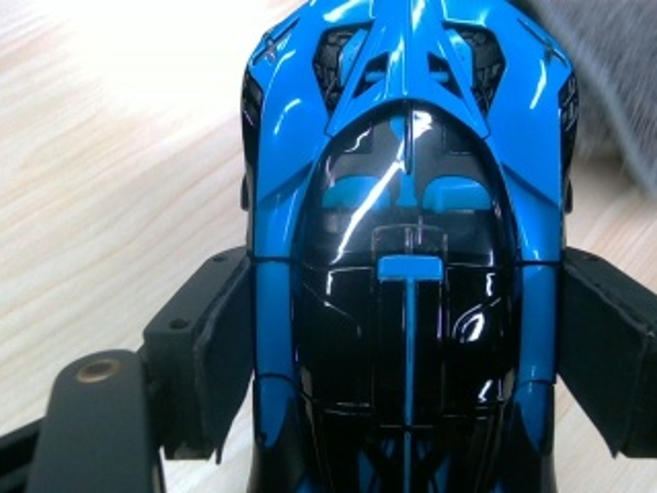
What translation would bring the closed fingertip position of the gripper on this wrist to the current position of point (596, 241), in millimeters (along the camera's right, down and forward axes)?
(107, -9, 87)

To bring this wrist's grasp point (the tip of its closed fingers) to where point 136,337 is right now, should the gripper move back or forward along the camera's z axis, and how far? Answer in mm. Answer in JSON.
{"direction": "forward", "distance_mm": 66}

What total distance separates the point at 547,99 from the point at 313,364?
6.4 cm

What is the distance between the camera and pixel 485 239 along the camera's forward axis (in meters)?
0.076

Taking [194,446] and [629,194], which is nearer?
[194,446]

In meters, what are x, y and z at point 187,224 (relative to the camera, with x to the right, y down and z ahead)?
(-0.061, -0.009, 0.198)

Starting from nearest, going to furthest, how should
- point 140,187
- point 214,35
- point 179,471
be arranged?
point 179,471
point 140,187
point 214,35

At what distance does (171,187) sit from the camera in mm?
206

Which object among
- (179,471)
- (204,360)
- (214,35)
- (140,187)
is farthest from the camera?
(214,35)

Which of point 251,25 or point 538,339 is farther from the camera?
point 251,25

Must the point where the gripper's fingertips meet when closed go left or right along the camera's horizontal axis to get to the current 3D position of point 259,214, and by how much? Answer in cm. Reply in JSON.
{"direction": "left", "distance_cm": 3.0}

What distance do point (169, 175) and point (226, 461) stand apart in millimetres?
125

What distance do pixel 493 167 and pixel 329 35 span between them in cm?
3.9

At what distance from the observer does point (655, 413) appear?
61 millimetres

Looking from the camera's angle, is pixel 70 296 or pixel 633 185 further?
pixel 633 185

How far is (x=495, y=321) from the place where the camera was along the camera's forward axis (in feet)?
0.246

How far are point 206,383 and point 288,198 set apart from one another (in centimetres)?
3.4

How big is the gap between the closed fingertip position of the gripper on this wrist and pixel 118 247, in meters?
0.134

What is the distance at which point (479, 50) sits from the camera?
8.0cm

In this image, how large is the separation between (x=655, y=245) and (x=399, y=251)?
18.9 cm

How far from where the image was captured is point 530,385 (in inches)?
3.04

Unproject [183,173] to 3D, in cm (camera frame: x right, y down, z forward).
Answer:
(-6.6, -3.4, 20.9)

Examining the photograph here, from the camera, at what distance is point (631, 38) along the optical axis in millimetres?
170

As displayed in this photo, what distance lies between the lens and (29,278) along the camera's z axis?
0.187m

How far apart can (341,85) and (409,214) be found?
2.7 cm

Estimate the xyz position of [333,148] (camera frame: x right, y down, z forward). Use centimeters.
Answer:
(0.1, -1.8, 8.1)

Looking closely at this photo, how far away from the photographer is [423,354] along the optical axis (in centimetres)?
7.4
